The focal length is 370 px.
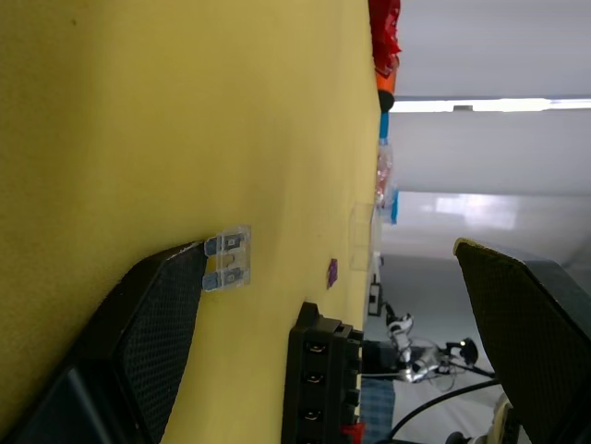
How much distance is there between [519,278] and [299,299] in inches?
5.46

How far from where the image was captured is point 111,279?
64 mm

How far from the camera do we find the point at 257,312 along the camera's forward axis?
13.7cm

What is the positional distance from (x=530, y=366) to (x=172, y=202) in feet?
0.268

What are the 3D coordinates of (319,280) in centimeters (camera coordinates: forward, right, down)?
(24.5, 1.7, 4.2)

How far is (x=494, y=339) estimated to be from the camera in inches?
3.12

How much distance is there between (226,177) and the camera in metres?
0.110

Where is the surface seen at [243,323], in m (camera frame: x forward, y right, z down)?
(0.124, -0.017, 0.036)

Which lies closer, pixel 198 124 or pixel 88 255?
pixel 88 255

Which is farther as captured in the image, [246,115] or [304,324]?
[304,324]

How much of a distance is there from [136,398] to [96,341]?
0.47 inches

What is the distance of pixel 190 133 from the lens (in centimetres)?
9.2

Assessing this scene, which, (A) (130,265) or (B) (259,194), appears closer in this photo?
(A) (130,265)

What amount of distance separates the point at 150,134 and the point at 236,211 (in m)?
0.044

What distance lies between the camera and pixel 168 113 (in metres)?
0.083

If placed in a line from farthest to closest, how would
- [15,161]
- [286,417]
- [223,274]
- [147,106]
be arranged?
[286,417]
[223,274]
[147,106]
[15,161]

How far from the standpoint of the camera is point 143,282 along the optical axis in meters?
0.067

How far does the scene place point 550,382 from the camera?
2.45 inches

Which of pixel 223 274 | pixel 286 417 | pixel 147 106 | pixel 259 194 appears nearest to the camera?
pixel 147 106

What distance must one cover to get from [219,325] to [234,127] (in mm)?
60

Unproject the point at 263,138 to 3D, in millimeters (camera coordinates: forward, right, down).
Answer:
(133, -11, -29)

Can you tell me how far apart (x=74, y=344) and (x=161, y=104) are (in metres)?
0.051

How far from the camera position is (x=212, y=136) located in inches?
3.97
